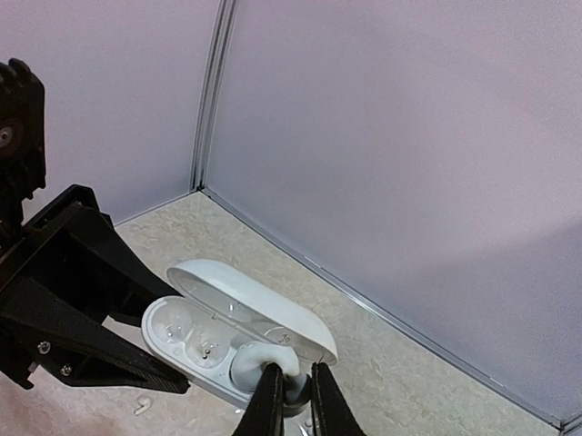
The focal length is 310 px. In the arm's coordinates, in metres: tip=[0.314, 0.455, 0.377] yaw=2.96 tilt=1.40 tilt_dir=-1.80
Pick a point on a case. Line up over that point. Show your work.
Case: at (195, 336)
Going straight down, the gripper lands at: (295, 376)
Offset right in the picture: about -0.035 m
Offset up in the picture: about 0.009 m
Picture right, in the arm's axes = (cos(yaw), sin(yaw)) = (cos(2.96), sin(2.96)) = (-0.984, 0.181)
Picture up, in the arm's axes = (-sin(yaw), cos(yaw)) = (-0.181, -0.984)
Move = offset right * picture right + offset up * picture up = -0.035 * (-0.984, 0.181) + 0.009 * (-0.181, -0.984) = (0.033, -0.015) m
Goal = tip + move = (0.314, 0.455) + (0.033, -0.015) = (0.347, 0.440) m
Distance to move = sqrt(0.033^2 + (-0.015)^2) = 0.036 m
Lined up before moving (within 0.02 m)? 0.036 >= 0.02, so no
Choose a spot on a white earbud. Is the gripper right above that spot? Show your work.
White earbud: at (264, 360)
Going straight down, the gripper lands at: (295, 376)
Offset right in the picture: about -0.012 m
Offset up in the picture: about 0.001 m
Picture right, in the arm's axes = (cos(yaw), sin(yaw)) = (cos(2.96), sin(2.96)) = (-0.984, 0.181)
Picture up, in the arm's axes = (-sin(yaw), cos(yaw)) = (-0.181, -0.984)
Move = offset right * picture right + offset up * picture up = -0.012 * (-0.984, 0.181) + 0.001 * (-0.181, -0.984) = (0.012, -0.003) m
Goal = tip + move = (0.314, 0.455) + (0.012, -0.003) = (0.326, 0.452) m
Distance to move = sqrt(0.012^2 + (-0.003)^2) = 0.012 m
Lined up (within 0.02 m)? 0.012 < 0.02, so yes
